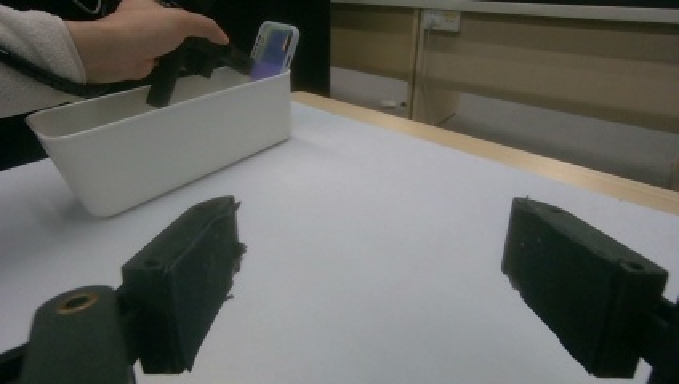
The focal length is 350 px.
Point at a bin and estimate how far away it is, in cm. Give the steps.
Position in the image: (176, 152)
Opposite edges: (59, 170), (289, 80)
Size in the image = sqrt((289 - 59)^2 + (170 - 80)^2) = 247 px
Physical size ≈ 26.1 cm
Distance from the camera = focal length * physical size / size in the image = 350 * 26.1 / 247 = 37.0 cm
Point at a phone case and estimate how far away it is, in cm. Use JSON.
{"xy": [274, 48], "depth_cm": 44.9}
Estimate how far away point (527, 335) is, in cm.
23.0
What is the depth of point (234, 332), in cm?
24.0
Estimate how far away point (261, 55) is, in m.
0.46
